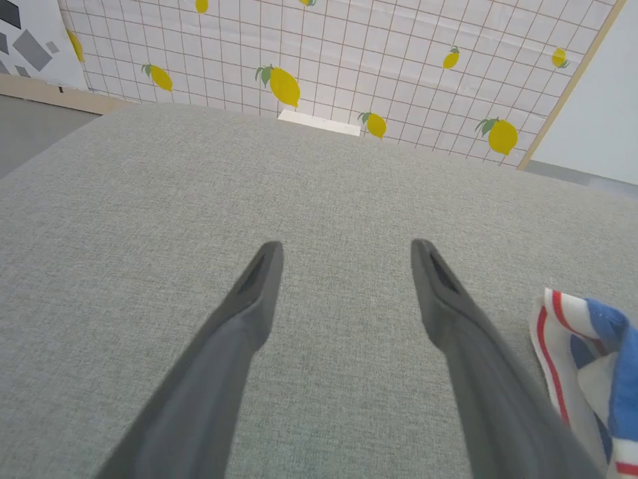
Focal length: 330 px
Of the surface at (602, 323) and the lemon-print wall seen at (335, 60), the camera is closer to the surface at (602, 323).
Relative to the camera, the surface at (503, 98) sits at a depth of 76 centimetres.
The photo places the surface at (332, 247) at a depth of 24 centimetres.
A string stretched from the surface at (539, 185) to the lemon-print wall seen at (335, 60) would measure 60 centimetres.
